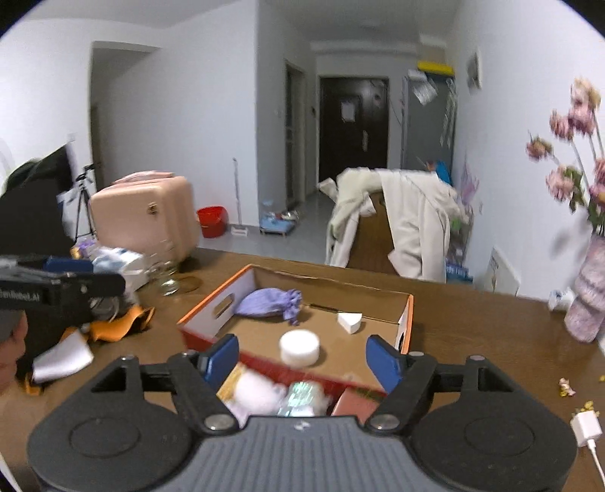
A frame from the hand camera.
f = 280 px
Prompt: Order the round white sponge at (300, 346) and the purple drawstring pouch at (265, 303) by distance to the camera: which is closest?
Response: the round white sponge

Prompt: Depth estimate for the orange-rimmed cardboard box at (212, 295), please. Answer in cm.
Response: around 47.0cm

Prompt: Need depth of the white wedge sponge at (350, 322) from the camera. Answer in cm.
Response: around 48.5cm

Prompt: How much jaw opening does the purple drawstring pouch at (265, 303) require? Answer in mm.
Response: around 58mm

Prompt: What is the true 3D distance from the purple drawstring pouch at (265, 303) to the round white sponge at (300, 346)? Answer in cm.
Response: around 12.7cm

